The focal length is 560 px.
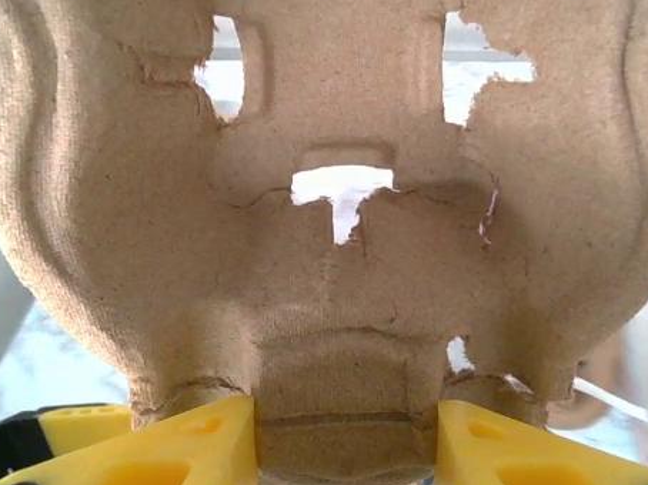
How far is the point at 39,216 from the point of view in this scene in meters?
0.079

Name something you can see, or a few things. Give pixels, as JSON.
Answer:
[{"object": "pulp cup carrier", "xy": [343, 120]}]

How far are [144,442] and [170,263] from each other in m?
0.028

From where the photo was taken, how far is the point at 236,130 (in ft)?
0.330

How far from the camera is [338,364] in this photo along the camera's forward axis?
8.9 centimetres

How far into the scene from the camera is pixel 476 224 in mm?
98

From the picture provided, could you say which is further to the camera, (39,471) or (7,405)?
(7,405)

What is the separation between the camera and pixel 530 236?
89mm

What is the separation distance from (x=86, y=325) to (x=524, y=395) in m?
0.070

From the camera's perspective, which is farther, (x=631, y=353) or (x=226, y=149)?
(x=631, y=353)

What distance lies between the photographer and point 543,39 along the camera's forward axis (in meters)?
0.080

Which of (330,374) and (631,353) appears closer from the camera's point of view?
(330,374)

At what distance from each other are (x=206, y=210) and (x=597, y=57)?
6.6cm

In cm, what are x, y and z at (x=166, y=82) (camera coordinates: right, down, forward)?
(-2.5, -2.5, 8.8)

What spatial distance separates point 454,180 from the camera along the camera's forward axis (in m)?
0.098

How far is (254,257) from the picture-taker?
0.099m

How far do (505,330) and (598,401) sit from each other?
44.4cm

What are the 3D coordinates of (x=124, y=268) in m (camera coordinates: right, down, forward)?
(-0.030, 0.004, 0.087)
